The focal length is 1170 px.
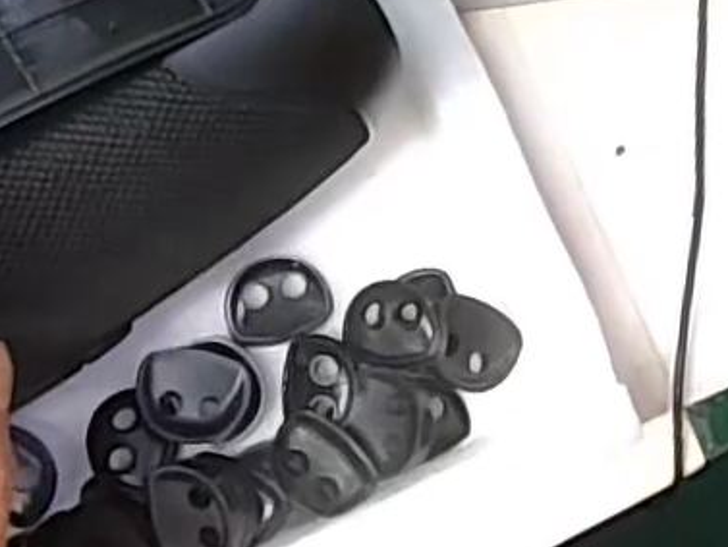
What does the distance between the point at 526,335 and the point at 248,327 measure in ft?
0.314

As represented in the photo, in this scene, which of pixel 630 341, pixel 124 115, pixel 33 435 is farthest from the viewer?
pixel 630 341

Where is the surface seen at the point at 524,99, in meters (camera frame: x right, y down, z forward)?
(0.060, -0.065, 0.441)

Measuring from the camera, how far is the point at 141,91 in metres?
0.276

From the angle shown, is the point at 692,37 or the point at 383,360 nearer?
the point at 383,360

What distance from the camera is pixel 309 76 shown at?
29.9cm

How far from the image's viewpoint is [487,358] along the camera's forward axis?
0.405m

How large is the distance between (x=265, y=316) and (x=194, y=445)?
49mm

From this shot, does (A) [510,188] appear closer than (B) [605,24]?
Yes

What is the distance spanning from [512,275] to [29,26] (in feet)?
0.667

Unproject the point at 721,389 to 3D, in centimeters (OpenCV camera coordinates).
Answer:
(13.4, 4.4, 44.5)

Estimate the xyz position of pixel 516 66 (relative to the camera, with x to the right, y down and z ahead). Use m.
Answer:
(0.057, -0.077, 0.440)

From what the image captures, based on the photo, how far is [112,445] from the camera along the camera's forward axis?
0.381m

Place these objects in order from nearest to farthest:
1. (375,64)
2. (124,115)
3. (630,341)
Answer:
(124,115)
(375,64)
(630,341)

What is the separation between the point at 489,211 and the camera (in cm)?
39.9

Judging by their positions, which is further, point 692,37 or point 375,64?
point 692,37

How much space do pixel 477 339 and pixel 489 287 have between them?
0.019 m

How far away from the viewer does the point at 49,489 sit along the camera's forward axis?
15.22 inches

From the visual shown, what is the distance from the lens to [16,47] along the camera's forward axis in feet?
0.810

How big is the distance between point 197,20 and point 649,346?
9.19 inches

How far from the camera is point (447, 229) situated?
40.4cm

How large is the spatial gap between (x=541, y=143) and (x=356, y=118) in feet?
0.455

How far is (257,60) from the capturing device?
0.939 ft
